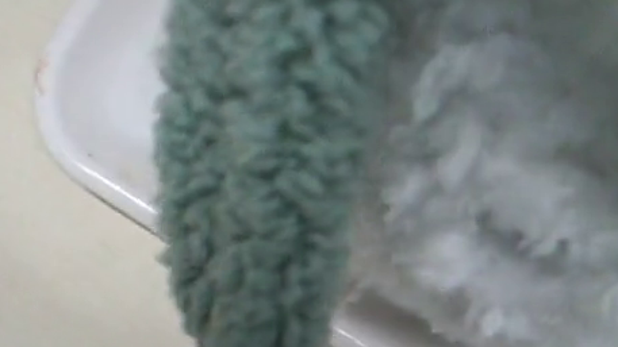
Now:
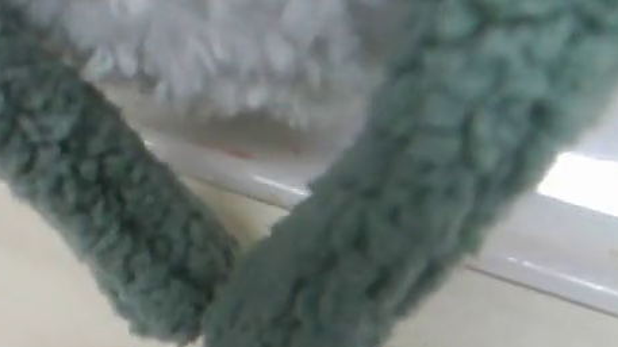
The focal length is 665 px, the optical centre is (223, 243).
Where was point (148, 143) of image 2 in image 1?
[345, 335]
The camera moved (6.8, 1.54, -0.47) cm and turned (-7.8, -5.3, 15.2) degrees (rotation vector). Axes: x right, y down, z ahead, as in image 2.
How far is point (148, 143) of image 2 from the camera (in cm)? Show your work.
Same point in image 1: (345, 335)
Lens distortion: small
With the camera's turn undone = (345, 335) rotated by (7.8, 5.3, -15.2) degrees = (417, 202)
Disparity in x = 417 - 148 = 269 px
Pixels from centre = 417 - 223 = 194 px
Depth = (focal length * move right - pixels from centre * move ahead) / disparity = (665 * 6.8 - 194 * (-0.47)) / 269 = (4522 - (-91.18)) / 269 = 4613.18 / 269 = 17.1 cm
